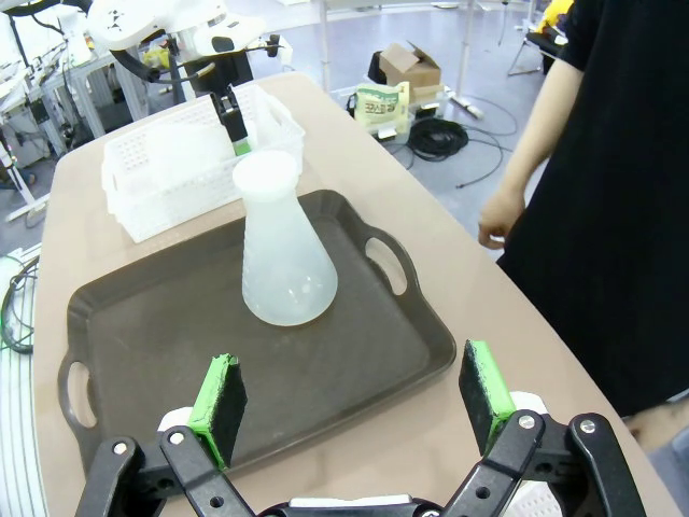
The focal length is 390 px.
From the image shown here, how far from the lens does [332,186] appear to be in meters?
0.55

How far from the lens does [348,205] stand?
0.48 m

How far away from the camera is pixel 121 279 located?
1.418ft

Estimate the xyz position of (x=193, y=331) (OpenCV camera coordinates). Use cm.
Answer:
(-16.8, 6.8, 40.6)

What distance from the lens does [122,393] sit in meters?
0.36

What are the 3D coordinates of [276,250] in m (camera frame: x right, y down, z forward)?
(-0.060, -0.017, 0.338)

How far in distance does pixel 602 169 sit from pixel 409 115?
1.91m

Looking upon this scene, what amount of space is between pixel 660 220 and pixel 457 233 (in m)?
0.26

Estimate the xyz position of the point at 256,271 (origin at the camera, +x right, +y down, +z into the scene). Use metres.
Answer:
(-0.082, 0.002, 0.358)

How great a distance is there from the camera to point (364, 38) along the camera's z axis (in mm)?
3322

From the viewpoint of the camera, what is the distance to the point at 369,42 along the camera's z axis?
3250mm

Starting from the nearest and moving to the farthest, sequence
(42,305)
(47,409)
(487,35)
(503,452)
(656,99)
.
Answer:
(503,452), (656,99), (47,409), (42,305), (487,35)

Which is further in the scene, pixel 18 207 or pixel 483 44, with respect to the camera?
pixel 483 44

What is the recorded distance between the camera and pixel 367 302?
1.389ft

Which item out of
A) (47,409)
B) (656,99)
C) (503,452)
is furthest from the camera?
(47,409)

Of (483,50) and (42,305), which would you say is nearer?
(42,305)

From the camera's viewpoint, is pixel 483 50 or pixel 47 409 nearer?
pixel 47 409

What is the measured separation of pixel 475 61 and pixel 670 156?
3.18 metres

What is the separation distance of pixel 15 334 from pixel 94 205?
321 millimetres

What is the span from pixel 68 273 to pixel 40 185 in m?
2.43

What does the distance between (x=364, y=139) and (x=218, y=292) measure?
14.02 inches

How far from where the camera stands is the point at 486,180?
186.0cm

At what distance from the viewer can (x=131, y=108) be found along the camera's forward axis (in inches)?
75.17
